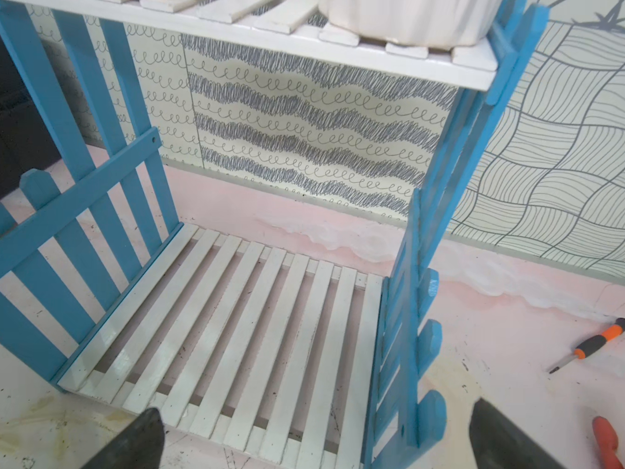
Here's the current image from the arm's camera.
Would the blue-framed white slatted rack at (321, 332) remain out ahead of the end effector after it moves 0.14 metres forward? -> Yes
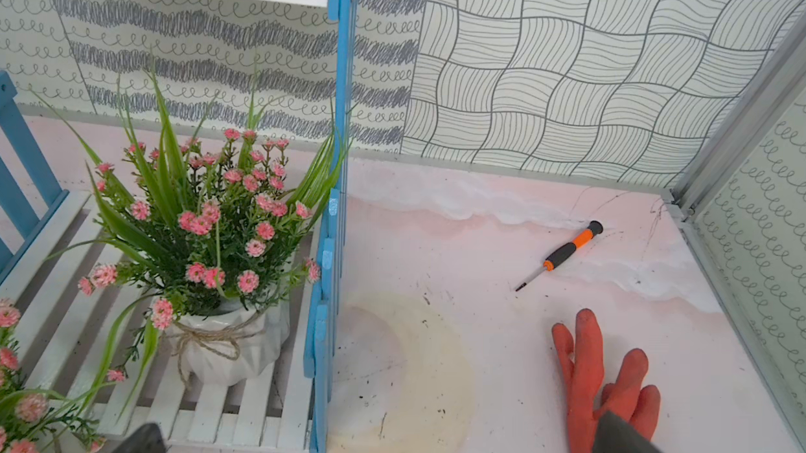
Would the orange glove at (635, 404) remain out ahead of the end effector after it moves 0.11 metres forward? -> Yes
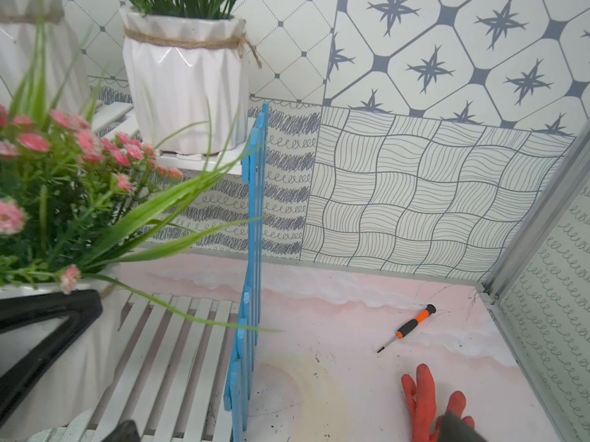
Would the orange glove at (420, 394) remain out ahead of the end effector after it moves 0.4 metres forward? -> No
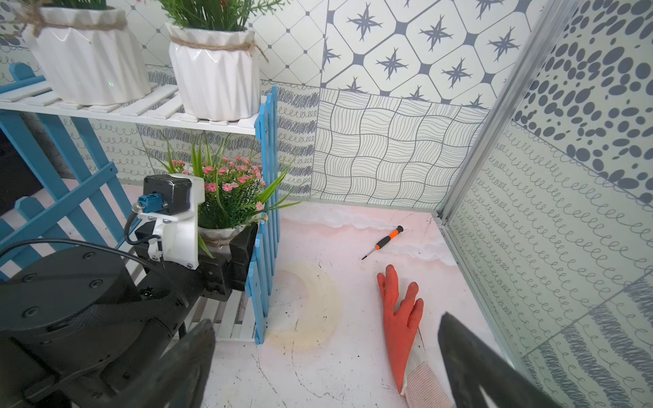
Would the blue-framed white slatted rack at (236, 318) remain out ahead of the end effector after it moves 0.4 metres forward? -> No
